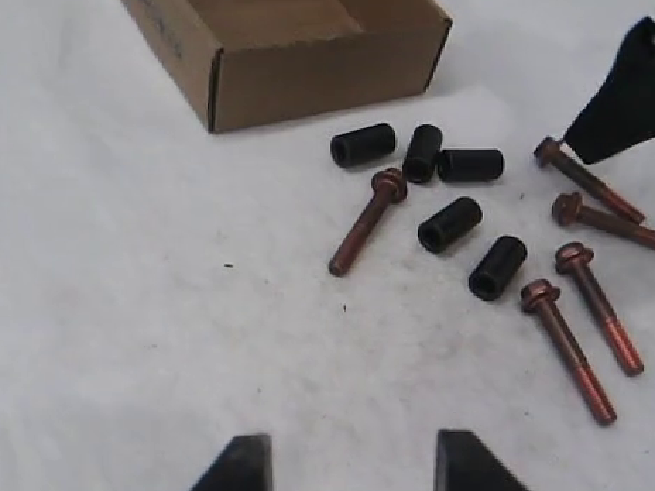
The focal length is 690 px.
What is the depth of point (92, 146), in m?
0.356
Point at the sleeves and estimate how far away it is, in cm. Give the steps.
Location: (451, 222)
Opposite edges: (421, 245), (479, 204)
Span in the image = √((479 − 421)² + (245 − 204)²) = 71 px
Physical span ≈ 3.9 cm
Distance = focal length × physical span ÷ span in the image = 690 × 3.9 ÷ 71 = 37.9 cm
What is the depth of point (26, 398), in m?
0.260
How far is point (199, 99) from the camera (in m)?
0.376
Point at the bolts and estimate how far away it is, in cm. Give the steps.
Location: (568, 350)
Opposite edges: (529, 283), (616, 413)
Span in the image = √((616 − 529)² + (413 − 283)²) = 156 px
Physical span ≈ 7.2 cm
Distance = focal length × physical span ÷ span in the image = 690 × 7.2 ÷ 156 = 31.8 cm
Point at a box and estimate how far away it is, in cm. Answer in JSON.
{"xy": [304, 48], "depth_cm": 35.9}
